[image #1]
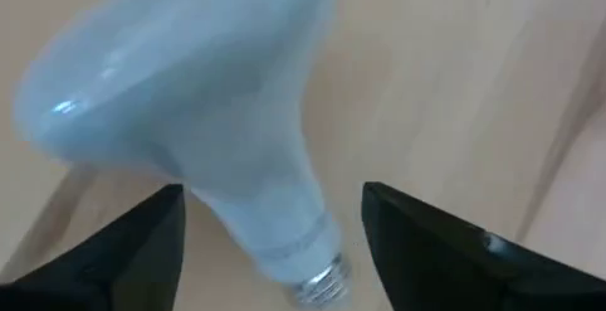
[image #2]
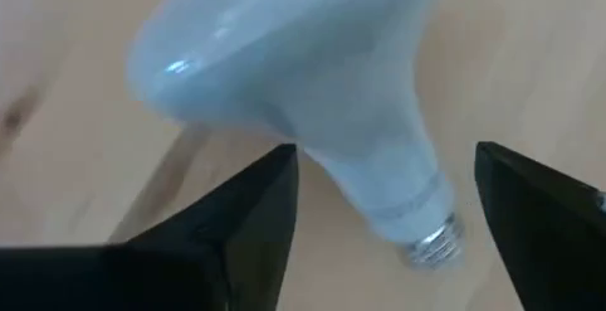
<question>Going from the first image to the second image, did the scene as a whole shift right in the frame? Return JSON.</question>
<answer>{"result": "yes"}</answer>
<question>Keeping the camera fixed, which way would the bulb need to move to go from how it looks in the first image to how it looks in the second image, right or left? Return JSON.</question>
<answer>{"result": "right"}</answer>
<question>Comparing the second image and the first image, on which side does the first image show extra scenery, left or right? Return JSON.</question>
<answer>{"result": "right"}</answer>
